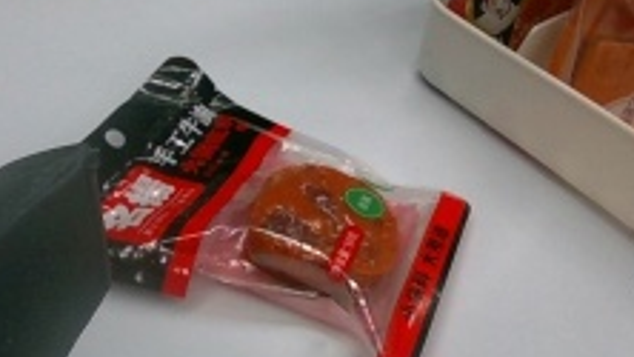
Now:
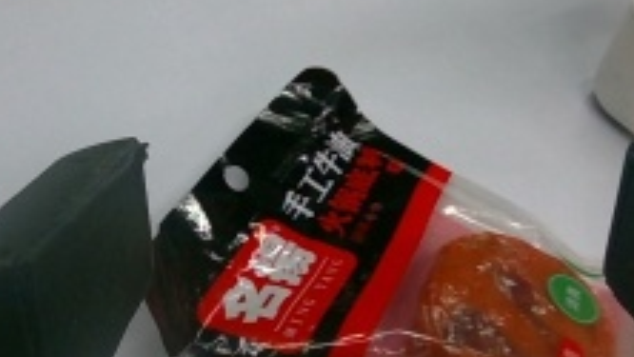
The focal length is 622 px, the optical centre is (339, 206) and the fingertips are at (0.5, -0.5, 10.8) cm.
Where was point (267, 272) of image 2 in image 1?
[137, 199]
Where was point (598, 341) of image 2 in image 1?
[383, 230]
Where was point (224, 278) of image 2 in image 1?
[104, 204]
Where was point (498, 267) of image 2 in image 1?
[310, 185]
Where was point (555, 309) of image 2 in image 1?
[347, 209]
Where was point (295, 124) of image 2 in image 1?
[164, 99]
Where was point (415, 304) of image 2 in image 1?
[243, 212]
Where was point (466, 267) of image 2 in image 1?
[286, 186]
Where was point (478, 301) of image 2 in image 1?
[289, 206]
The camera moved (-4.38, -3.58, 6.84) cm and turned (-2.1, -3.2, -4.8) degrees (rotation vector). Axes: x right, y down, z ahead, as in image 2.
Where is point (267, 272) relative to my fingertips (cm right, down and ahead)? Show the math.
Match in image 1: (137, 199)
Lens distortion: small
Corrected for the turn = (137, 199) rotated by (2.1, 3.2, 4.8) degrees = (177, 161)
Shift in y = 161 - 272 = -111 px
Pixels from centre = 161 - 206 = -45 px
Depth = (focal length * move down - pixels from centre * move ahead) / shift = (622 * (-3.58) - (-45) * 6.84) / (-111) = (-2226.76 - (-307.8)) / (-111) = -1918.96 / (-111) = 17.3 cm
Right of the camera = (x - centre x) * depth / focal length = (267 - 339) * 17.3 / 622 = -2.0 cm
Down from the camera = (y - centre y) * depth / focal length = (272 - 206) * 17.3 / 622 = 1.8 cm
Offset = (right, down, depth) - fingertips = (-2.0, 1.8, 17.3) - (0.5, -0.5, 10.8) = (-2.5, 2.3, 6.5) cm
Between the fingers? no
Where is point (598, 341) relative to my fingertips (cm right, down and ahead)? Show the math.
Match in image 1: (383, 230)
Lens distortion: small
Corrected for the turn = (383, 230) rotated by (2.1, 3.2, 4.8) degrees = (417, 212)
Shift in x = 417 - 598 = -181 px
Pixels from centre = 417 - 339 = 78 px
Depth = (focal length * move right - pixels from centre * move ahead) / shift = (622 * (-4.38) - 78 * 6.84) / (-181) = (-2724.36 - 533.52) / (-181) = -3257.88 / (-181) = 18.0 cm
Right of the camera = (x - centre x) * depth / focal length = (598 - 339) * 18.0 / 622 = 7.5 cm
Down from the camera = (y - centre y) * depth / focal length = (341 - 206) * 18.0 / 622 = 3.9 cm
Offset = (right, down, depth) - fingertips = (7.5, 3.9, 18.0) - (0.5, -0.5, 10.8) = (7.0, 4.4, 7.2) cm
Between the fingers? no
